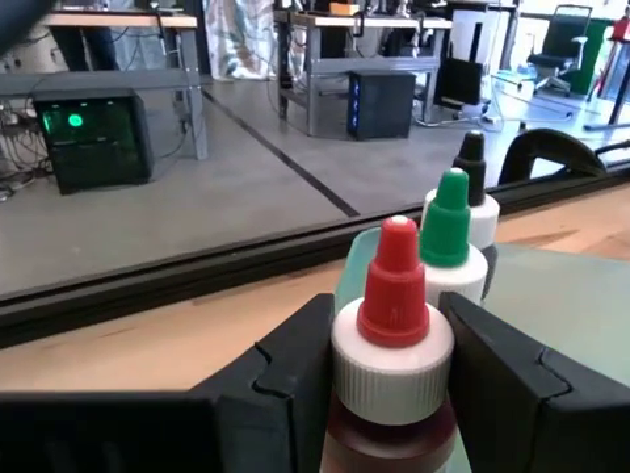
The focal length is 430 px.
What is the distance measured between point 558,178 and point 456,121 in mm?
3557

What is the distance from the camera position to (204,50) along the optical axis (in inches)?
167.39

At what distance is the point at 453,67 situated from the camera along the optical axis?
343.4 cm

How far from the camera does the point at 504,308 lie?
227 millimetres

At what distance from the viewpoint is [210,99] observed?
13.716 ft

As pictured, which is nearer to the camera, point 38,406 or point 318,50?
point 38,406

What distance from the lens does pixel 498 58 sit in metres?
4.45

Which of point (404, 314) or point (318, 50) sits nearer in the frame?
point (404, 314)

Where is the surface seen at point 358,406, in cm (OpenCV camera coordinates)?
(0.9, 3.5, 8.6)

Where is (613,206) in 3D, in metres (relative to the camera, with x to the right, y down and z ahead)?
(0.282, -0.028, 0.377)

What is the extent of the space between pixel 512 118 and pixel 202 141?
2.68 m

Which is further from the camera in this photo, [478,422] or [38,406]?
[478,422]

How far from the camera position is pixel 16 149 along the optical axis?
257.6cm

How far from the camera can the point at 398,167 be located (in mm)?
2751

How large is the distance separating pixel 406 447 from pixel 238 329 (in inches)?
6.31

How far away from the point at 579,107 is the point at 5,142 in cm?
465.3

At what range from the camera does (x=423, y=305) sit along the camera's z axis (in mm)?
85

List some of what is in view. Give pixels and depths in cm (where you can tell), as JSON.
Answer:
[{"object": "green-capped bottle", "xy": [453, 243], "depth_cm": 11.2}, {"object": "upright red-capped food coloring bottle", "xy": [391, 315], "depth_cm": 8.3}, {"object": "black-capped bottle", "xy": [475, 185]}]
